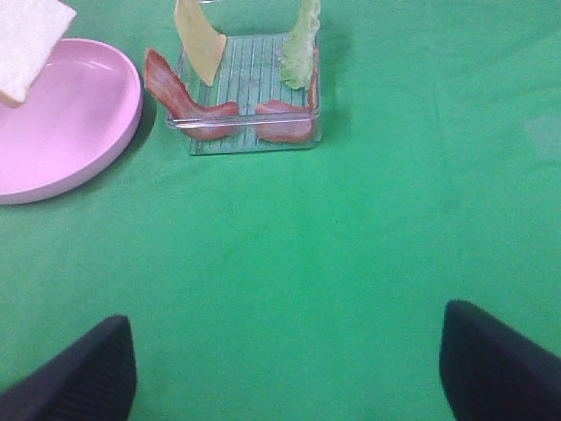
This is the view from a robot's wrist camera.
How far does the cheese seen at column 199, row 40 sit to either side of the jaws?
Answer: Left 7.0 cm
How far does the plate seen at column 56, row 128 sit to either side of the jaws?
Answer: Left 20.8 cm
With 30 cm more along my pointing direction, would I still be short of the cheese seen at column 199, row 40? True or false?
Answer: True
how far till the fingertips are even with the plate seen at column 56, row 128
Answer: 37.9 cm
